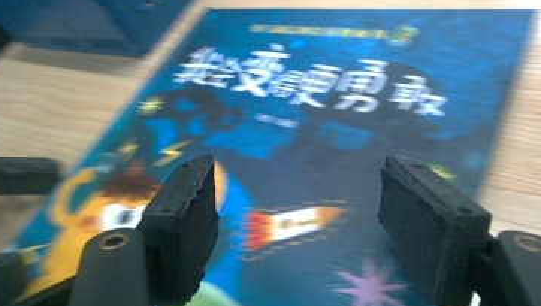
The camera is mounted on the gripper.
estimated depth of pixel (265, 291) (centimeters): 12.2
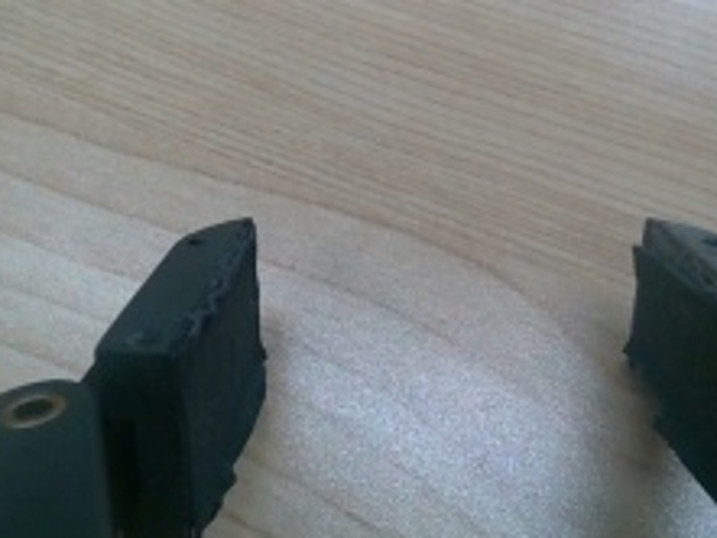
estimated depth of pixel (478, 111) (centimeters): 13.2
